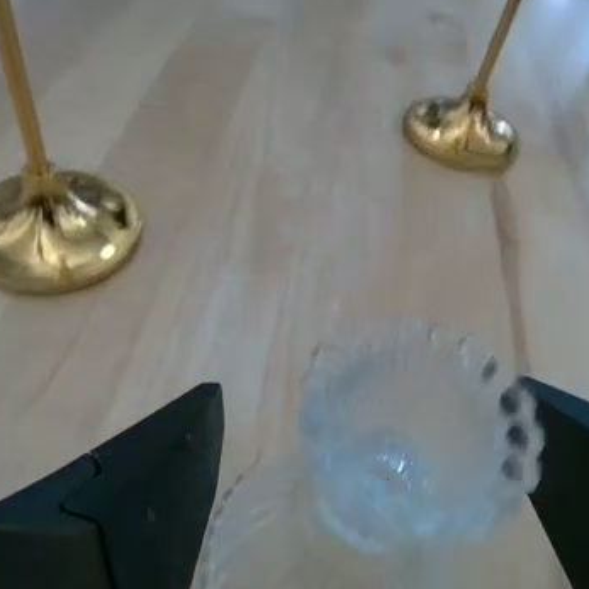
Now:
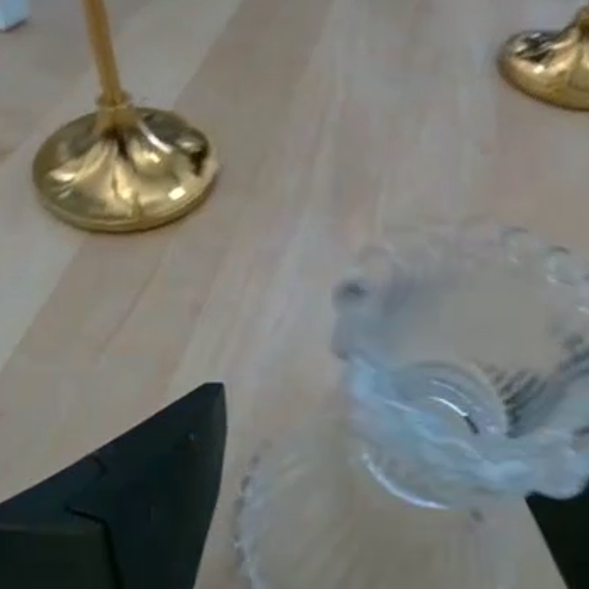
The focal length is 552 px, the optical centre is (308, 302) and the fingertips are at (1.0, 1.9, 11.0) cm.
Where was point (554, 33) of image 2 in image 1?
[451, 100]
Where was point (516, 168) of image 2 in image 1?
[418, 226]
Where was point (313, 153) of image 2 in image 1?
[232, 212]
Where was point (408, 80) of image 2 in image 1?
[321, 142]
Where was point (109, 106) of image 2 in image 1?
[35, 175]
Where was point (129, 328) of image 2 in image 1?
[56, 386]
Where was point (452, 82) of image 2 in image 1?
[362, 141]
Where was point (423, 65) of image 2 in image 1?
[336, 125]
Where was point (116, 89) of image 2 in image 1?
[41, 158]
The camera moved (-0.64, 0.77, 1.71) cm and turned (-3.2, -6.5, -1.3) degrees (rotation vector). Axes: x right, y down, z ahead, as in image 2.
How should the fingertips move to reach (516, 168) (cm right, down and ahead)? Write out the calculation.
Same point in image 1: (418, 226)
Lens distortion: small
With the camera's turn undone = (418, 226) rotated by (3.2, 6.5, 1.3) degrees = (488, 195)
Parallax in x = 488 - 516 = -28 px
Pixels from centre = 488 - 308 = 180 px
Depth = (focal length * move right - pixels from centre * move ahead) / parallax = (552 * (-0.64) - 180 * 1.71) / (-28) = (-353.28 - 307.8) / (-28) = -661.08 / (-28) = 23.6 cm
Right of the camera = (x - centre x) * depth / focal length = (516 - 308) * 23.6 / 552 = 8.9 cm
Down from the camera = (y - centre y) * depth / focal length = (168 - 302) * 23.6 / 552 = -5.7 cm
From the fingertips = (right, down, depth) - fingertips = (8.9, -5.7, 23.6) - (1.0, 1.9, 11.0) = (7.9, -7.6, 12.6) cm
Would the fingertips close on that exact spot? no
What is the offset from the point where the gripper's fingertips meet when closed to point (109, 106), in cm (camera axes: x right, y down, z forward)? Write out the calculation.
Same point in image 1: (35, 175)
Lens distortion: small
With the camera's turn undone = (35, 175) rotated by (3.2, 6.5, 1.3) degrees = (109, 144)
Parallax in y = 144 - 106 = 38 px
Pixels from centre = 144 - 302 = -158 px
Depth = (focal length * move down - pixels from centre * move ahead) / parallax = (552 * 0.77 - (-158) * 1.71) / 38 = (425.04 - (-270.18)) / 38 = 695.22 / 38 = 18.3 cm
Right of the camera = (x - centre x) * depth / focal length = (109 - 308) * 18.3 / 552 = -6.6 cm
Down from the camera = (y - centre y) * depth / focal length = (106 - 302) * 18.3 / 552 = -6.5 cm
From the fingertips = (right, down, depth) - fingertips = (-6.6, -6.5, 18.3) - (1.0, 1.9, 11.0) = (-7.6, -8.4, 7.3) cm
Would the fingertips close on that exact spot? no
